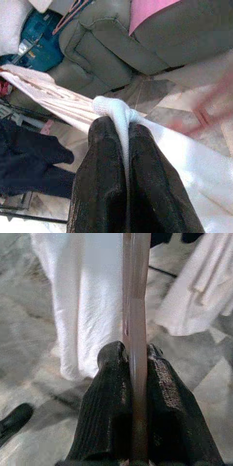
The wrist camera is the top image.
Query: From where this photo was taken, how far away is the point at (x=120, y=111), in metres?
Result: 0.089
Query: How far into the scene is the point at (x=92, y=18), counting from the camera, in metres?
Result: 0.862
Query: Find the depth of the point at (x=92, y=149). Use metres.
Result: 0.069
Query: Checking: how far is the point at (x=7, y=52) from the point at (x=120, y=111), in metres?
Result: 1.140
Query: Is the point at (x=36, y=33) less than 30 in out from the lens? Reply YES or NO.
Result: NO
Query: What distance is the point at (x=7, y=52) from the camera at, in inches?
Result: 39.6
